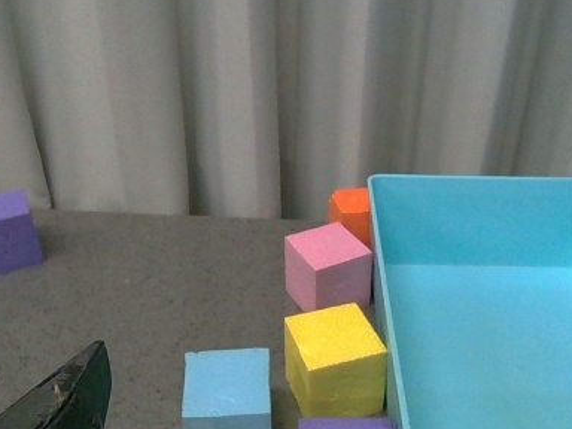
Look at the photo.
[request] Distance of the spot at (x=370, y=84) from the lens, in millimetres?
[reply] That's 646 millimetres.
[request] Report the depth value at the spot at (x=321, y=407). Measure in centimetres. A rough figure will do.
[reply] That's 43 centimetres.
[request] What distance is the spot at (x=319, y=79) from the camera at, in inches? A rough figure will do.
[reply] Around 26 inches.
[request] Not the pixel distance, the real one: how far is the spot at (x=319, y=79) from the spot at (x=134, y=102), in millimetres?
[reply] I'd say 205 millimetres.
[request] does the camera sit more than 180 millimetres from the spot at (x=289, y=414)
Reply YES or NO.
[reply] YES
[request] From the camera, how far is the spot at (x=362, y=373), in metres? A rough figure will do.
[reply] I'd say 0.42 metres.
